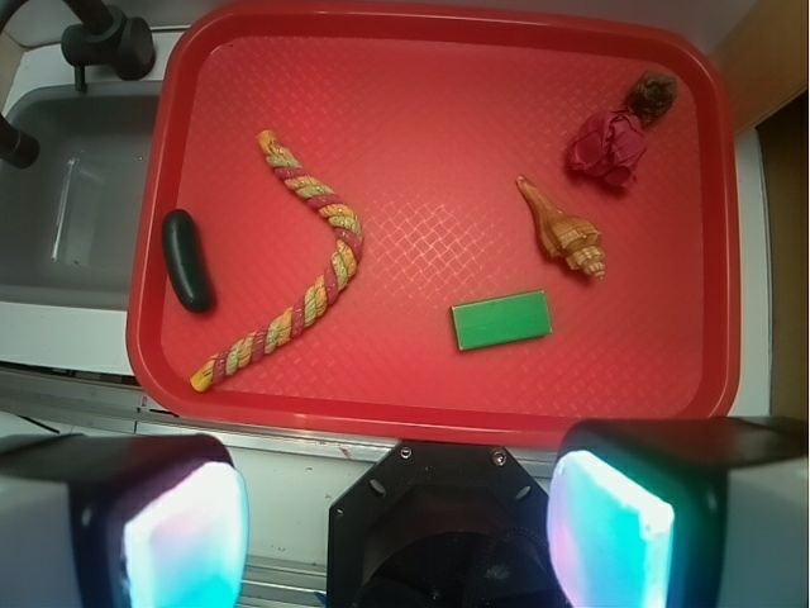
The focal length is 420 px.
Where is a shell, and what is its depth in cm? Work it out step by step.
Position in the image: (566, 233)
Endpoints: (544, 251), (568, 216)
Apparent span = √((568 − 544)² + (251 − 216)²) = 42 px
Physical span ≈ 2.7 cm
Distance from the camera = focal length × physical span ÷ apparent span = 420 × 2.7 ÷ 42 = 27.0 cm
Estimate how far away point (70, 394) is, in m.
0.285
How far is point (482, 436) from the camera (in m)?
0.260
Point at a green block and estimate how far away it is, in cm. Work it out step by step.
Position in the image: (500, 319)
Endpoints: (455, 329), (548, 312)
Apparent span = √((548 − 455)² + (329 − 312)²) = 95 px
Physical span ≈ 6.2 cm
Distance from the camera = focal length × physical span ÷ apparent span = 420 × 6.2 ÷ 95 = 27.4 cm
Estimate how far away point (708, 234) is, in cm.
28.0
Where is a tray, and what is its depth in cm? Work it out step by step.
Position in the image: (417, 113)
Endpoints: (144, 201), (736, 246)
Apparent span = √((736 − 144)² + (246 − 201)²) = 594 px
Physical span ≈ 40.8 cm
Distance from the camera = focal length × physical span ÷ apparent span = 420 × 40.8 ÷ 594 = 28.8 cm
